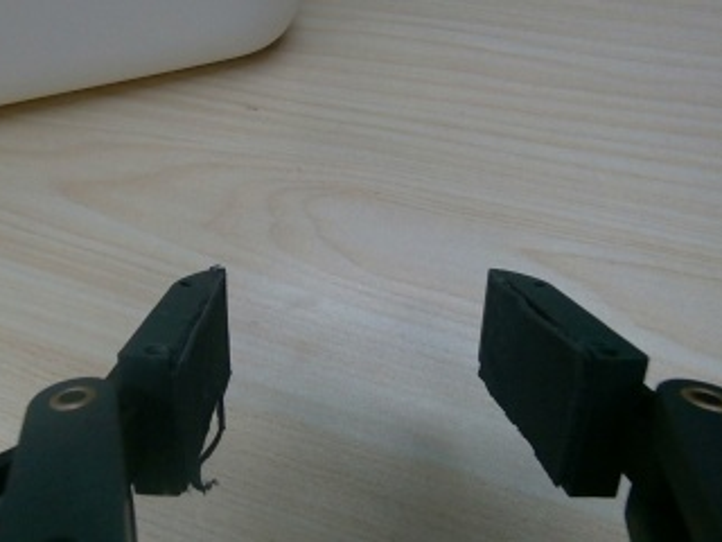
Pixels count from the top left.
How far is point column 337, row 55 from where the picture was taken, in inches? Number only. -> 8.2
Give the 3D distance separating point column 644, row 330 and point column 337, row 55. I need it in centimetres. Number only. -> 15.4
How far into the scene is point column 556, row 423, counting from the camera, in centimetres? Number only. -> 7.6
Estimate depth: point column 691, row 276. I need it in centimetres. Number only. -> 15.3
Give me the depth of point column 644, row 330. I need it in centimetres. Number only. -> 14.2
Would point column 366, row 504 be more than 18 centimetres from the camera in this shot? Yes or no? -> No
